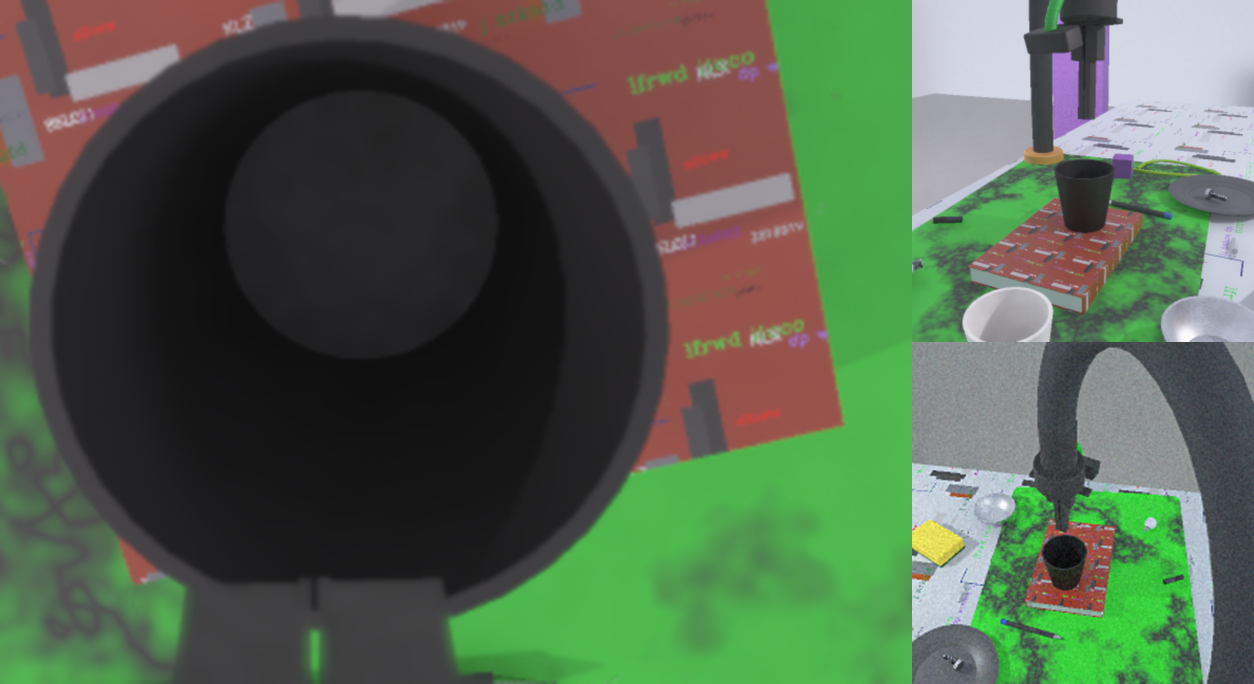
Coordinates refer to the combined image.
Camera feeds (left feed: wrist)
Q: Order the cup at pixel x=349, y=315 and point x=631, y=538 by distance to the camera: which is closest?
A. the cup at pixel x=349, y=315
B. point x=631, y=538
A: A
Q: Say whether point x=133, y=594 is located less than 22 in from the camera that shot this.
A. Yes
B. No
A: A
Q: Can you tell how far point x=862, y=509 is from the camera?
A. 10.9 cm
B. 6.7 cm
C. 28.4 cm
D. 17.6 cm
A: C
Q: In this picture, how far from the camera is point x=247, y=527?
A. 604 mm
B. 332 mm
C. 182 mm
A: C
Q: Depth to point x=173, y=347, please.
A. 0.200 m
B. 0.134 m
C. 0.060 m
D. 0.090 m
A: A
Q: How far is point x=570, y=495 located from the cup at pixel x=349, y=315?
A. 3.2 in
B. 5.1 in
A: A
